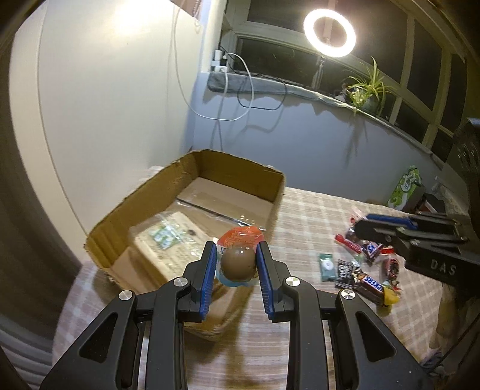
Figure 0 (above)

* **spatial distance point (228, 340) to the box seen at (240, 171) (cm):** 26.2
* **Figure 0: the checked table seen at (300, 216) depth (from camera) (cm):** 31.7
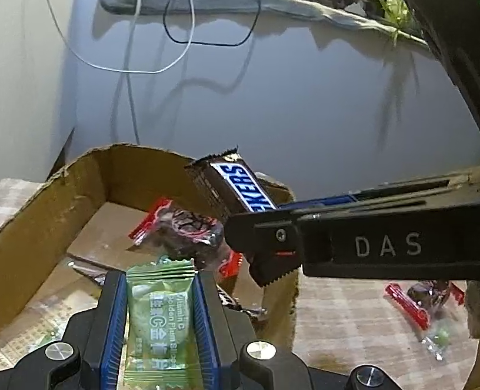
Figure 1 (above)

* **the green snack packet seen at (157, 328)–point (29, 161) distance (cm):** 42.9
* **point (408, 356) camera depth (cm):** 25.2
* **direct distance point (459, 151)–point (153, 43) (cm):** 85.9
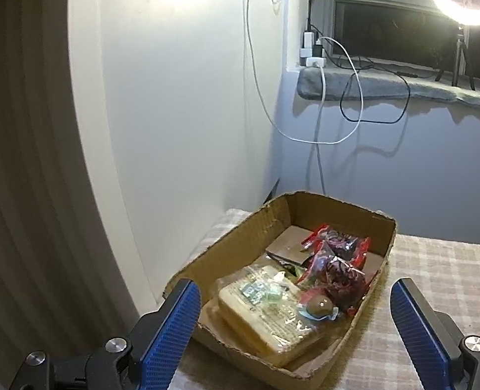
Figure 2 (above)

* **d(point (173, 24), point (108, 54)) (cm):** 11.2
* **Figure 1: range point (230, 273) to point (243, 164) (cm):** 9.4
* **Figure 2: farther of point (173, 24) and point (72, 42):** point (173, 24)
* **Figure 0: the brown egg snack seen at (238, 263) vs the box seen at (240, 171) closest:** brown egg snack
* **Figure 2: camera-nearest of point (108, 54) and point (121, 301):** point (108, 54)
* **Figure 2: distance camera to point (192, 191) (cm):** 44.0
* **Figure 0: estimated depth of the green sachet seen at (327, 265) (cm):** 23.5
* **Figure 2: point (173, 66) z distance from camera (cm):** 33.8
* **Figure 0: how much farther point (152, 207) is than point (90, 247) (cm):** 10.3
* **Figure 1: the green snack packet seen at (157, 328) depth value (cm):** 11.0
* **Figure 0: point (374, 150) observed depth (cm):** 68.5
